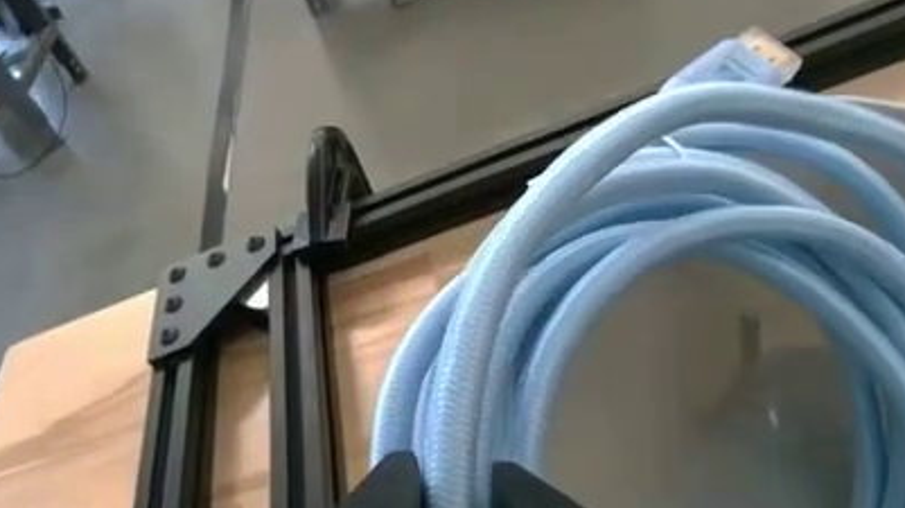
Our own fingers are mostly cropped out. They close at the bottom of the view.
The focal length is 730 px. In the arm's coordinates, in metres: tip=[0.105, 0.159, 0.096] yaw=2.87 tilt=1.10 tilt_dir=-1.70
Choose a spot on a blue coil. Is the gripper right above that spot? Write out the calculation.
Blue coil: at (454, 459)
Spot straight below the gripper: (457, 491)
Gap right in the picture ≈ 0.002 m
Gap up in the picture ≈ 0.001 m
Picture right, in the arm's axes = (cos(yaw), sin(yaw)) = (cos(2.87), sin(2.87)) = (-0.963, 0.268)
Picture up, in the arm's axes = (-sin(yaw), cos(yaw)) = (-0.268, -0.963)
Move = gap right × picture right + gap up × picture up = 0.002 × (-0.963, 0.268) + 0.001 × (-0.268, -0.963) = (-0.002, 0.000) m
Goal = tip + move = (0.105, 0.159) + (-0.002, 0.000) = (0.103, 0.159) m
Distance to move = √((-0.002)² + 0.000²) = 0.002 m
Lined up (within 0.02 m)? 0.002 < 0.02, so yes
